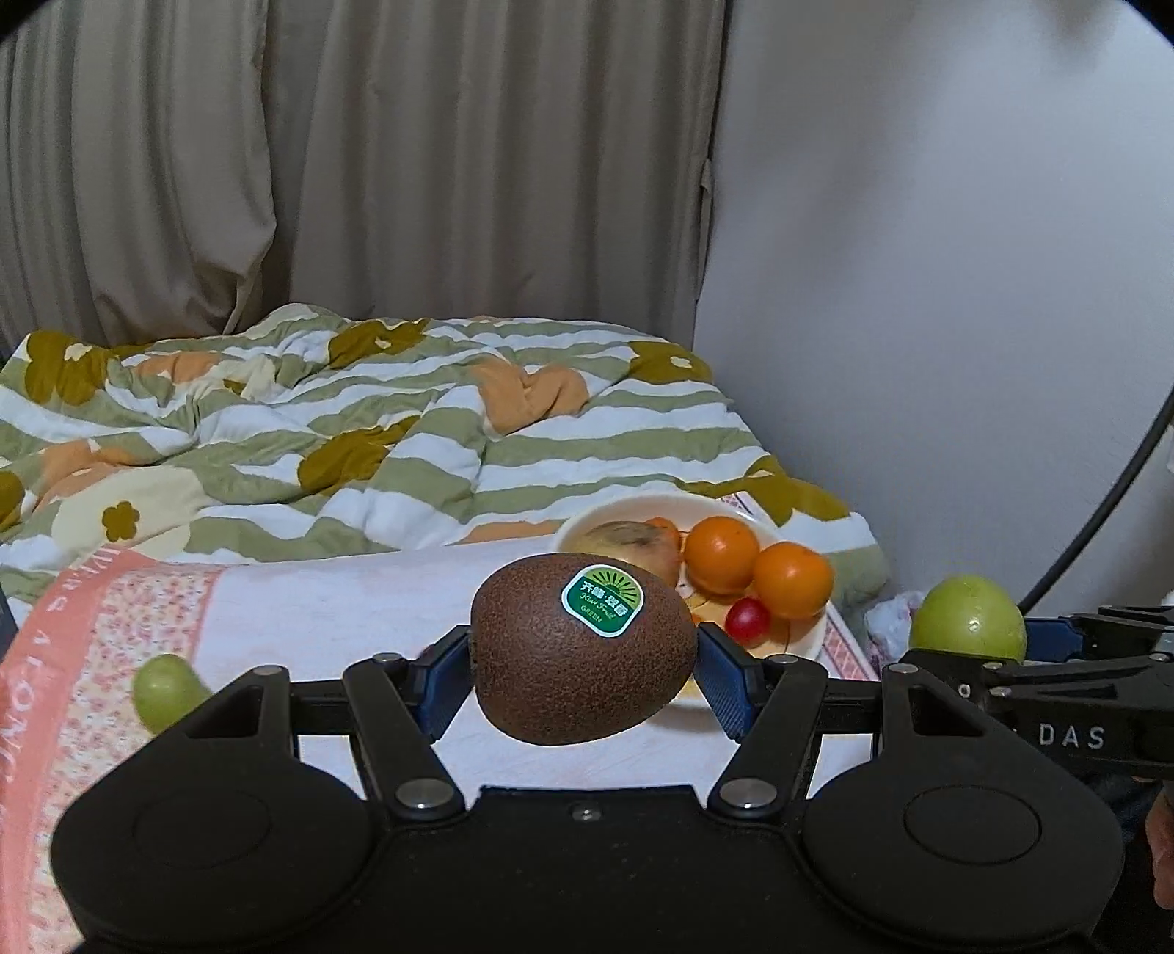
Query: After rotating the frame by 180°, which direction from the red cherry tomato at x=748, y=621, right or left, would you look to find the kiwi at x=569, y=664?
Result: right
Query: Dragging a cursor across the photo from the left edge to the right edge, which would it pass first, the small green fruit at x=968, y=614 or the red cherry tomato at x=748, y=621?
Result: the red cherry tomato
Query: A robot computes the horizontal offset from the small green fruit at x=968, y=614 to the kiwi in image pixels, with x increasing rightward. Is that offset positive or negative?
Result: negative
